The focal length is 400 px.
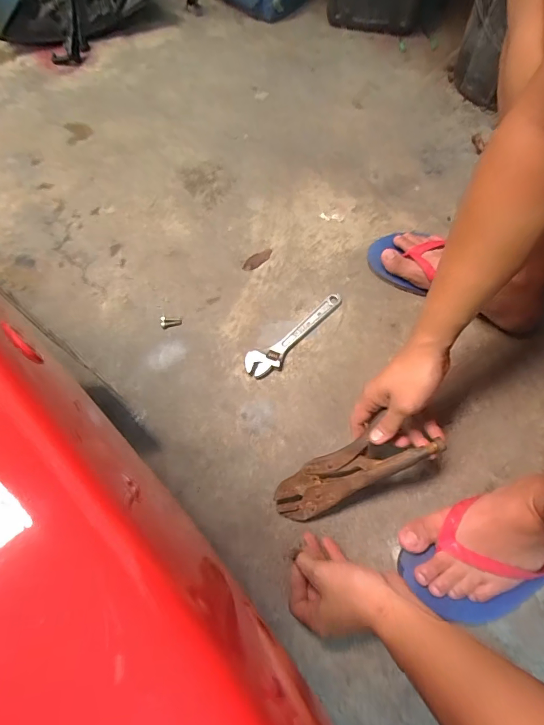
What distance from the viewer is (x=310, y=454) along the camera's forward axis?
56.0cm

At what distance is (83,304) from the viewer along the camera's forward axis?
2.235 ft

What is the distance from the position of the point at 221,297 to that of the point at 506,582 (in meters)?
0.55

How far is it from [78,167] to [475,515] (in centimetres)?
91.9

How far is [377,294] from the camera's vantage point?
2.196 ft

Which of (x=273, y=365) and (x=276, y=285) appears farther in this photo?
(x=276, y=285)

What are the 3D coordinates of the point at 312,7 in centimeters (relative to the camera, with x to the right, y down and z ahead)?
(10.2, -89.9, 100.8)

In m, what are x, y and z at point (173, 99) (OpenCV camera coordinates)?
(-0.211, -0.561, 0.848)

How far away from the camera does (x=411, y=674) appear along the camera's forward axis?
1.057ft

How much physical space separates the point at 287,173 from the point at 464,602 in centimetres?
75.3

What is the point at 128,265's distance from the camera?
70.2 centimetres

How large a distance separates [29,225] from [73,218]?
8.2cm

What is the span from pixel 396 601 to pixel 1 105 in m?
1.20

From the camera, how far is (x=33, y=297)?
698mm

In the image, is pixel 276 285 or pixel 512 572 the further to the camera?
pixel 276 285

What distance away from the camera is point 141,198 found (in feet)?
2.49

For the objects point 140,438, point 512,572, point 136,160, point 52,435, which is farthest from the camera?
point 136,160

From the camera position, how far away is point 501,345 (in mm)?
621

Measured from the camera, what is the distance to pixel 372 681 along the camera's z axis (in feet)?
1.50

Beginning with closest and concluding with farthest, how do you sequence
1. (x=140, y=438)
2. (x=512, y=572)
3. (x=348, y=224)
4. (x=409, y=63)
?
1. (x=512, y=572)
2. (x=140, y=438)
3. (x=348, y=224)
4. (x=409, y=63)

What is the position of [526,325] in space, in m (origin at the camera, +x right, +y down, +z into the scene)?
(0.389, -0.056, 0.609)

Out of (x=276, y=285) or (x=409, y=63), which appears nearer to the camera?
(x=276, y=285)

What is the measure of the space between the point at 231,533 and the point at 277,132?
77.5cm
